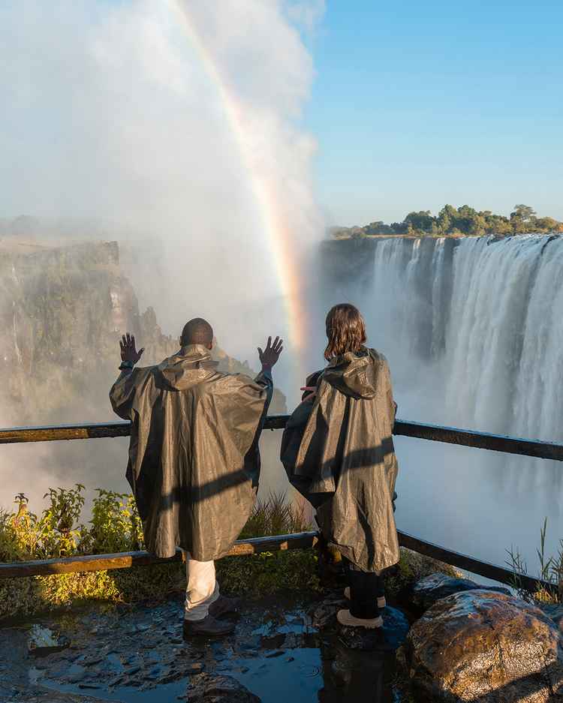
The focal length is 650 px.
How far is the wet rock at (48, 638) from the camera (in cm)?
352.1
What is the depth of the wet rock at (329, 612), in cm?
379.5
